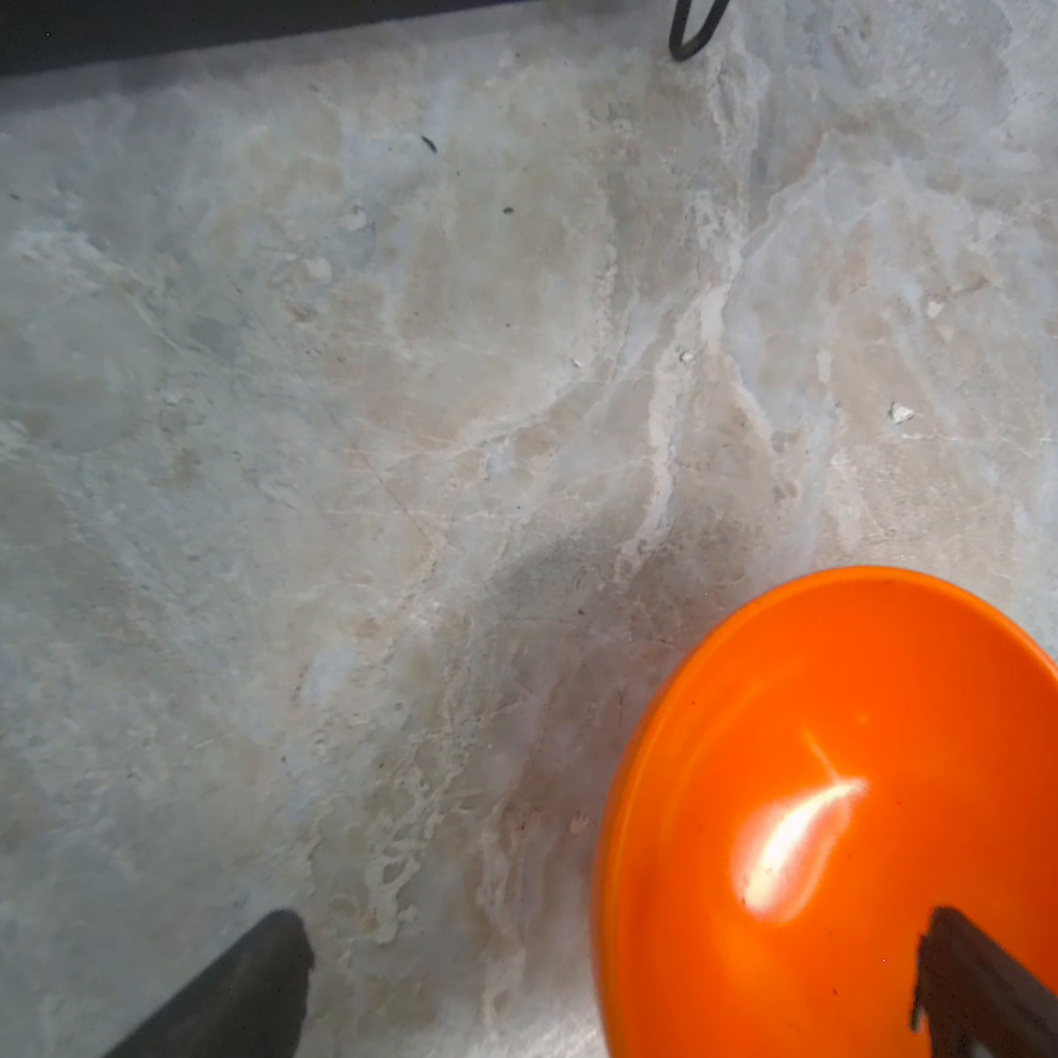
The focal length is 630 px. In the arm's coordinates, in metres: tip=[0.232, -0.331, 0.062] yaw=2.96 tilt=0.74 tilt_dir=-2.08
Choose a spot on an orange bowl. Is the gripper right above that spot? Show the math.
Orange bowl: pixel (865, 771)
Spot straight below the gripper: (609, 945)
Offset right in the picture ≈ 0.071 m
Offset up in the picture ≈ 0.020 m
Picture right, in the arm's axes = (cos(yaw), sin(yaw)) = (cos(2.96), sin(2.96)) = (-0.984, 0.181)
Picture up, in the arm's axes = (-sin(yaw), cos(yaw)) = (-0.181, -0.984)
Move = offset right × picture right + offset up × picture up = 0.071 × (-0.984, 0.181) + 0.020 × (-0.181, -0.984) = (-0.073, -0.007) m
Target = tip + move = (0.232, -0.331) + (-0.073, -0.007) = (0.159, -0.338) m
Distance to move = √((-0.073)² + (-0.007)²) = 0.073 m
Lined up (within 0.02 m)? 0.073 ≥ 0.02, so no
